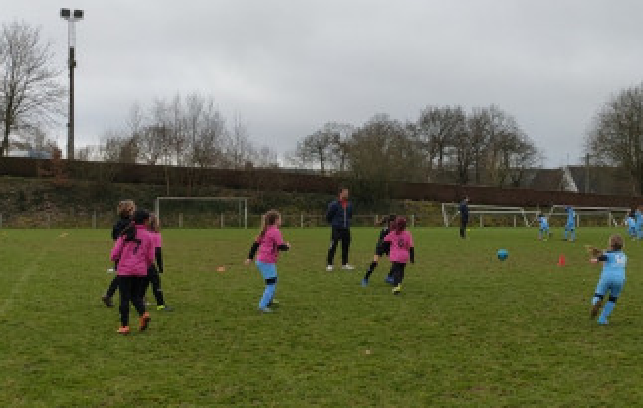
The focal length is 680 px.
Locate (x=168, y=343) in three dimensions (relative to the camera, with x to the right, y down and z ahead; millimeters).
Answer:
(-1974, 1824, 9131)

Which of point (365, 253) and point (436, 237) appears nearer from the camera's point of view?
point (365, 253)

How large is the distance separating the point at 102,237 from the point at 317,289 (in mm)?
19629

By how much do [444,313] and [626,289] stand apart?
4930mm

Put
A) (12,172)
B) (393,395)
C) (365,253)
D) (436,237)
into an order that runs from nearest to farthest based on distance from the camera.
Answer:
(393,395) → (365,253) → (436,237) → (12,172)

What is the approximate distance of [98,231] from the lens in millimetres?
36870

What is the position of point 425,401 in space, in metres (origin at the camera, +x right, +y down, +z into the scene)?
(1.00, 1.89, 6.44)

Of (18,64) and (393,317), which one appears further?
(18,64)

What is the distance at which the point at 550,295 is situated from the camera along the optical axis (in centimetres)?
1297

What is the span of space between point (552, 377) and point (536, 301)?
5.31m

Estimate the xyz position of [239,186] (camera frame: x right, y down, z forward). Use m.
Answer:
(-6.02, -1.32, 52.39)

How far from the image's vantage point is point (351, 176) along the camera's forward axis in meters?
53.0

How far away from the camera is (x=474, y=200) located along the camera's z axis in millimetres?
55692

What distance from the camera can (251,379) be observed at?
7298mm

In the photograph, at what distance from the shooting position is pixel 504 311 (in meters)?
11.3

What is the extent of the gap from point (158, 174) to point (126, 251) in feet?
141

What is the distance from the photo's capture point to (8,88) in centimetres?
5455

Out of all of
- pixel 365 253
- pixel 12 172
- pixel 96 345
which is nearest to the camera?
pixel 96 345

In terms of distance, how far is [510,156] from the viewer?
74959mm

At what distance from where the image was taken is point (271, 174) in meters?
52.9

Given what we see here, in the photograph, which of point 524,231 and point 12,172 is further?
point 12,172

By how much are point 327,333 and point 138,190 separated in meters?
42.2

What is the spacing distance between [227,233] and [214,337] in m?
25.9
